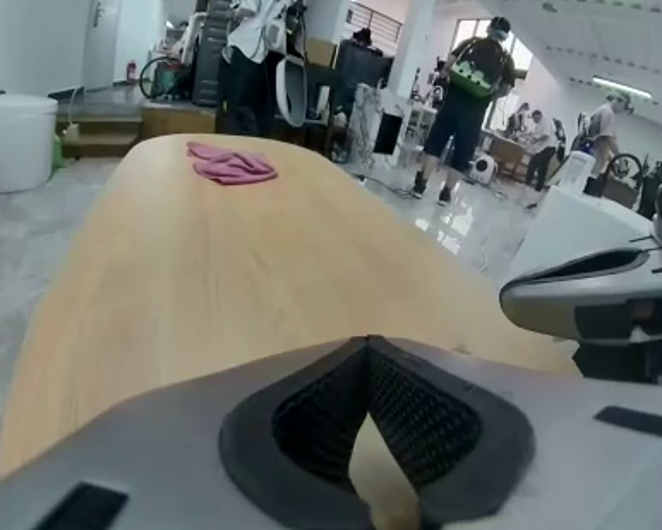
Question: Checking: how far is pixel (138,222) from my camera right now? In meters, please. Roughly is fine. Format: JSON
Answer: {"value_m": 0.3}

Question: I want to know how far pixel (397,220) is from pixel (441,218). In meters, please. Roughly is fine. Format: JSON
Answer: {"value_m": 1.5}

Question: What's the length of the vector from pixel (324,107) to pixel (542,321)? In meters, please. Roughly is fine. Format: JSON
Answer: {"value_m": 2.9}

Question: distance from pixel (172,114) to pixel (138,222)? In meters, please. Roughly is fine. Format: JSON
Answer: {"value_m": 2.2}

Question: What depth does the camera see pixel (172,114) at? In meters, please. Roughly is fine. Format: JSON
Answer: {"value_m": 1.8}

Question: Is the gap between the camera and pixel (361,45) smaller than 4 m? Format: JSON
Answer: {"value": true}

